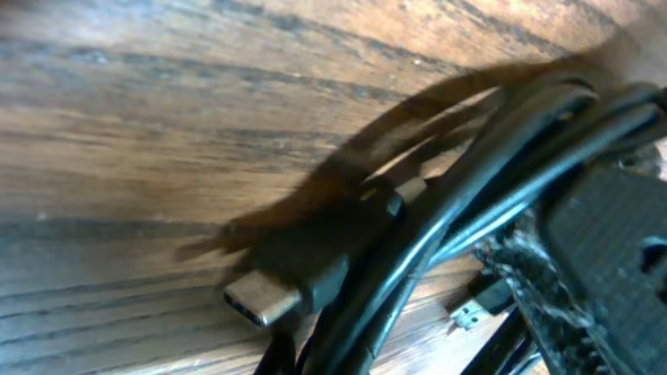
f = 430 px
Between the spot at pixel x=371, y=116 and the spot at pixel x=553, y=316, the one lying at greater depth is the spot at pixel x=553, y=316.
From the camera's viewpoint, the closer of the spot at pixel x=622, y=312 and the spot at pixel x=242, y=32 is the spot at pixel x=242, y=32.
The Euclidean distance from the spot at pixel x=294, y=198 to the spot at pixel x=371, y=116 measures 1.7 cm.
From the spot at pixel x=622, y=312 to the spot at pixel x=553, y=316 it is 3.2 cm.
